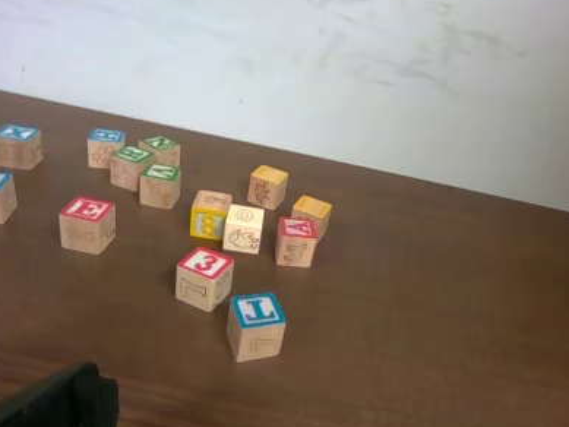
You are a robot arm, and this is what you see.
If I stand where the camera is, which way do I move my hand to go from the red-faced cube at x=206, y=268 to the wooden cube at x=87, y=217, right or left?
left
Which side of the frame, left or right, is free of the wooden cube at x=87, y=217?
right
